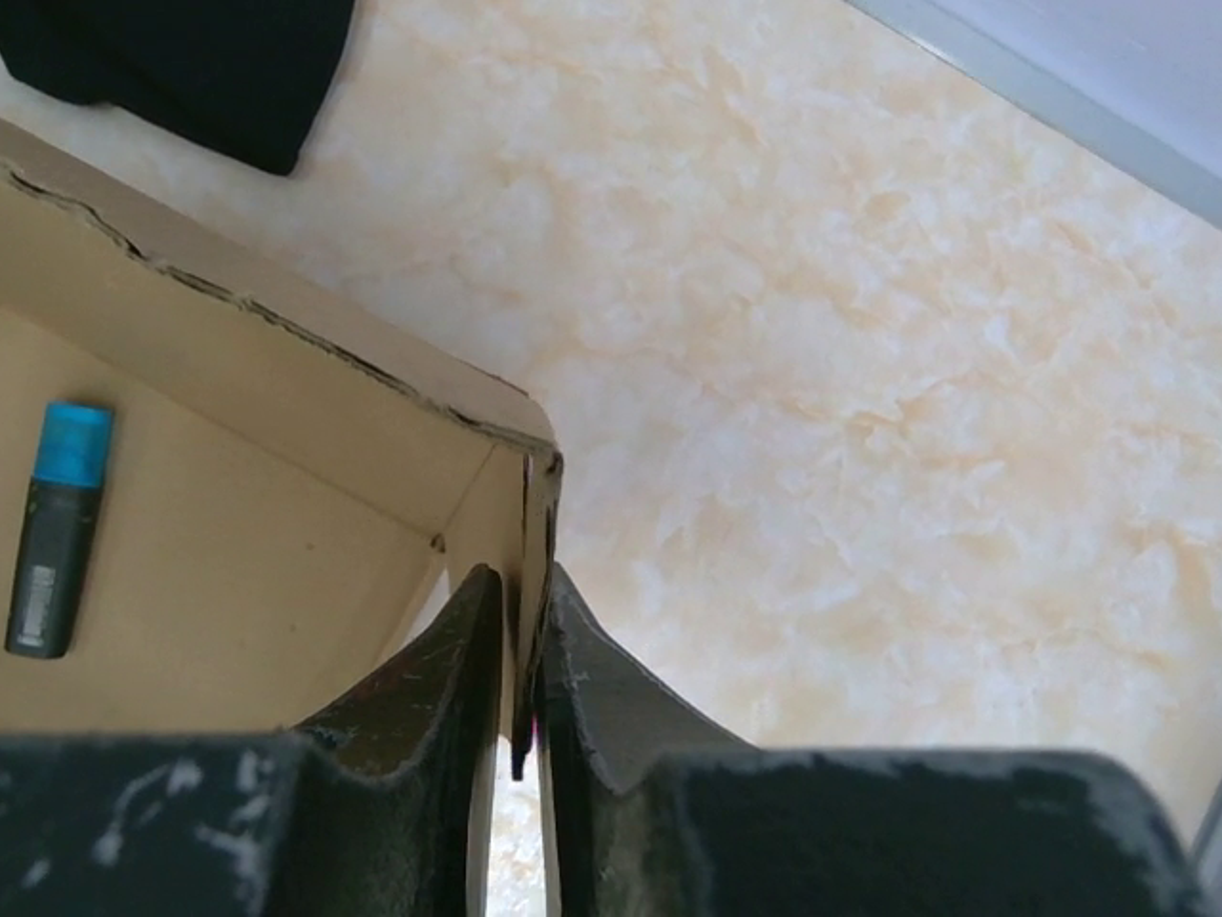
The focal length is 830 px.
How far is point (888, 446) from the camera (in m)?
0.386
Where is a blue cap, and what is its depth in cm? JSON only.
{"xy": [75, 444], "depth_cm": 33.5}
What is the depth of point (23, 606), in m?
0.332
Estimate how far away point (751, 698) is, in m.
0.376
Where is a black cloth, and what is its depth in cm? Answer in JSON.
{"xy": [214, 67], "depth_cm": 35.2}
